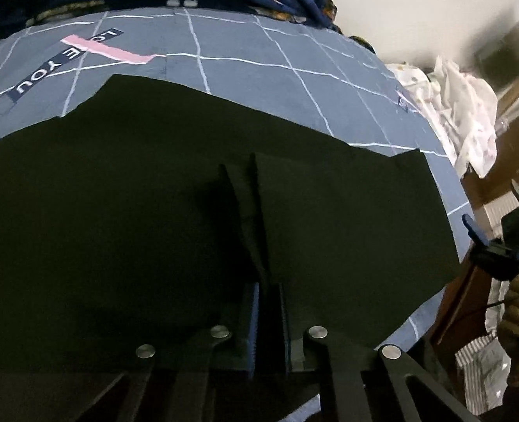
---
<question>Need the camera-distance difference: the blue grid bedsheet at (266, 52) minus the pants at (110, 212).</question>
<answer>16.0 cm</answer>
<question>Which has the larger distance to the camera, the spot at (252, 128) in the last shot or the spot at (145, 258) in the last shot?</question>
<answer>the spot at (252, 128) in the last shot</answer>
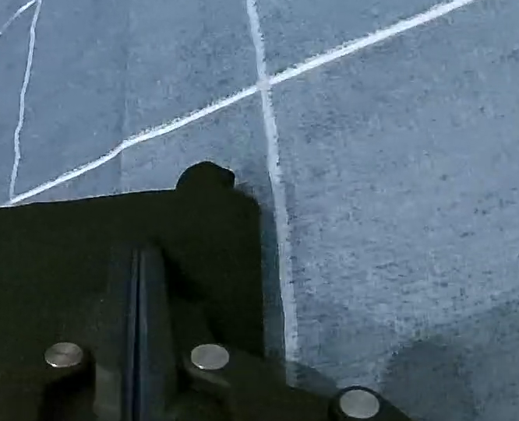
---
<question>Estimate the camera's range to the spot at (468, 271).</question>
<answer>9.5 cm</answer>
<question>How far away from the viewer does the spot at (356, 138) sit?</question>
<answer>11.6 cm</answer>
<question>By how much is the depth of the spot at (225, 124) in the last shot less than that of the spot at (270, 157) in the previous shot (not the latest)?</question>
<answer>2.2 cm</answer>
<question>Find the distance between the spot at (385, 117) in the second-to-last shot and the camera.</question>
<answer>34.0 cm</answer>
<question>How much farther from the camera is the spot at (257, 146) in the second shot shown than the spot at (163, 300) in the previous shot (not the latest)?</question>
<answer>2.7 cm</answer>
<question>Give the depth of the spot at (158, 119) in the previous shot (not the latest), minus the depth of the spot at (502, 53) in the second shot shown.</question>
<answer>3.4 cm</answer>
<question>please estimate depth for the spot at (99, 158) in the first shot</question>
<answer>11.1 cm</answer>
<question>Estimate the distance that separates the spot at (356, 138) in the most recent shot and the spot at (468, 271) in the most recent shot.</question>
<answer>4.2 cm</answer>
